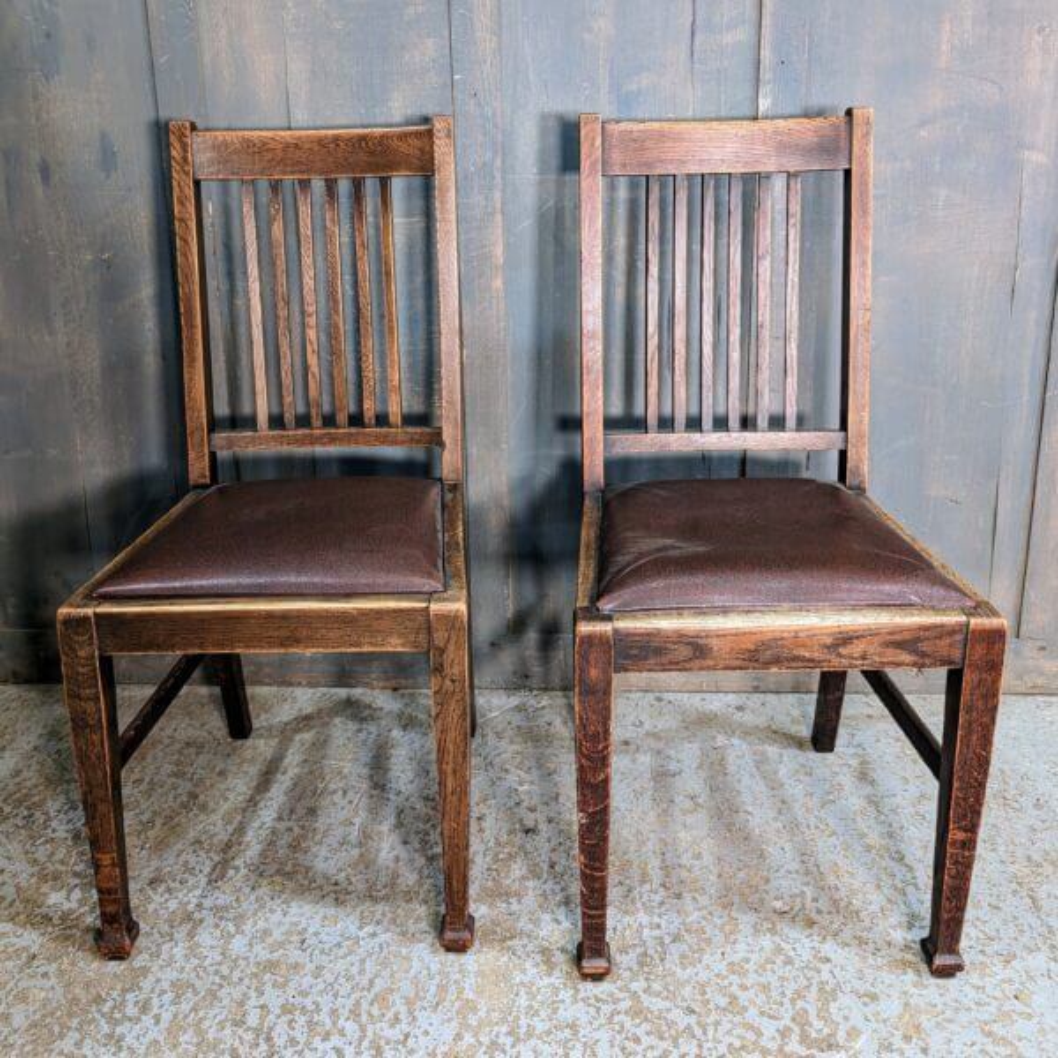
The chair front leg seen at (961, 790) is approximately 5 cm in width.
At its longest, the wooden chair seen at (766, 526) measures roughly 103 cm.
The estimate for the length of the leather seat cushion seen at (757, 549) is 43 cm.
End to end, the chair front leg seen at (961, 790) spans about 41 cm.
